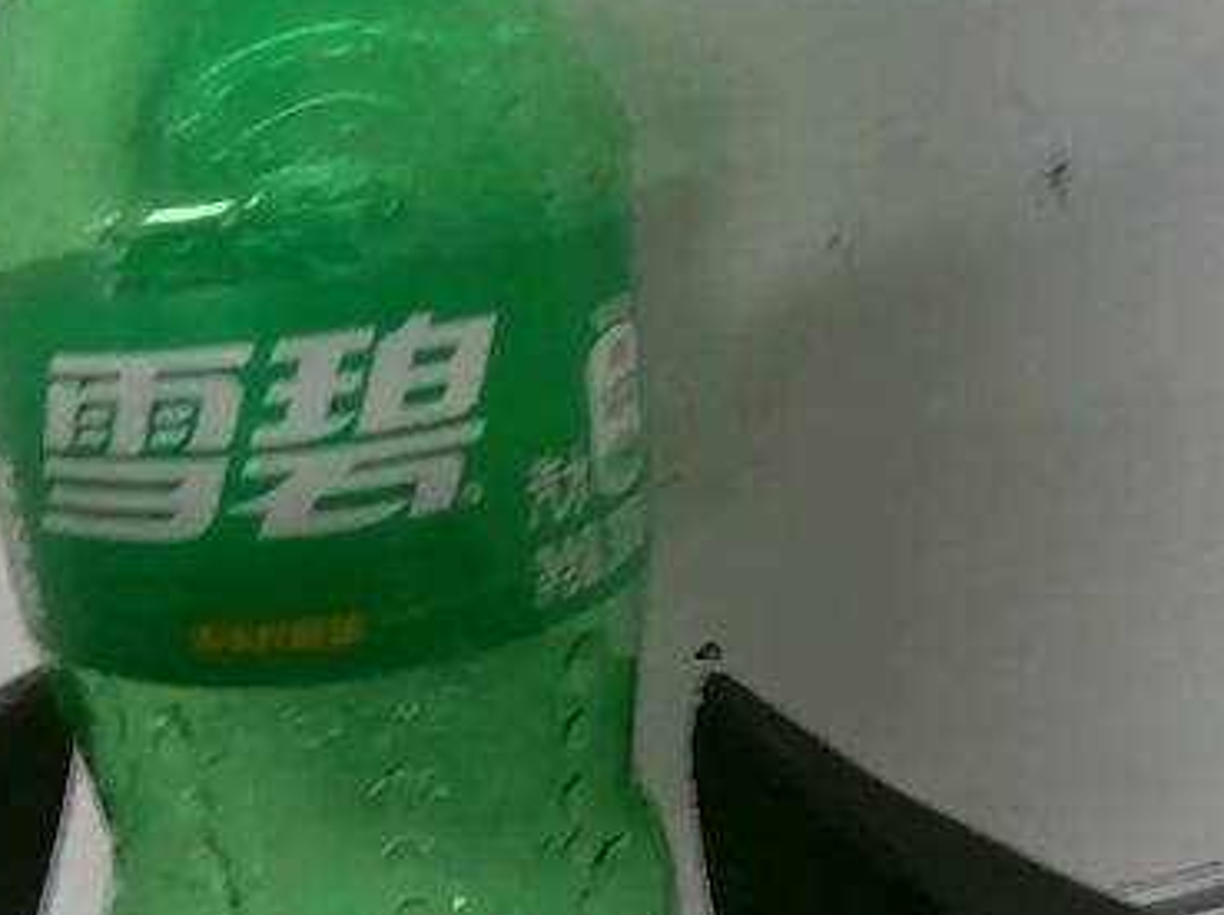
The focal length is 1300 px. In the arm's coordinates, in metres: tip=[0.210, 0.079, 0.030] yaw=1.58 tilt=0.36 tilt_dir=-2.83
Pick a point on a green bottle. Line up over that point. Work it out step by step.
Green bottle: pixel (283, 210)
Going straight down, the gripper lands at: (380, 704)
Offset right in the picture ~ -0.001 m
Offset up in the picture ~ 0.066 m
Picture right, in the arm's axes = (cos(yaw), sin(yaw)) = (cos(1.58), sin(1.58)) = (-0.009, 1.000)
Picture up, in the arm's axes = (-sin(yaw), cos(yaw)) = (-1.000, -0.009)
Move = offset right * picture right + offset up * picture up = -0.001 * (-0.009, 1.000) + 0.066 * (-1.000, -0.009) = (-0.066, -0.002) m
Goal = tip + move = (0.210, 0.079) + (-0.066, -0.002) = (0.144, 0.077) m
Length of the move = sqrt((-0.066)**2 + (-0.002)**2) = 0.066 m
Lined up already (within 0.02 m)? 0.066 >= 0.02, so no
